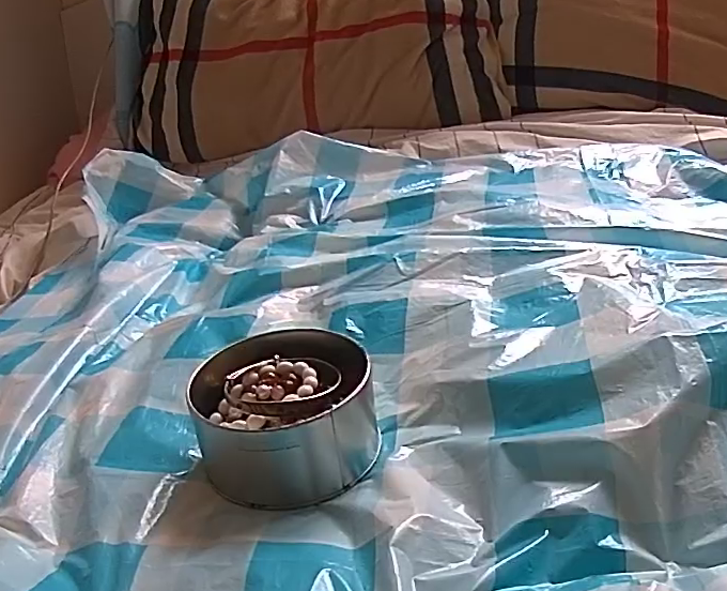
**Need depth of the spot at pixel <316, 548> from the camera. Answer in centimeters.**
About 26.8 centimeters from the camera.

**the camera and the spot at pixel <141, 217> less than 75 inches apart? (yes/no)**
Yes

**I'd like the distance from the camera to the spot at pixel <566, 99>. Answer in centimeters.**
Roughly 100.0 centimeters from the viewpoint.

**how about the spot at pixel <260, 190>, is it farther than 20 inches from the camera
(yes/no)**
Yes

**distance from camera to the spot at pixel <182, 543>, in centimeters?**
About 28.5 centimeters.

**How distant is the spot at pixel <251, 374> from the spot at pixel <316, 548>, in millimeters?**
About 118 millimeters.

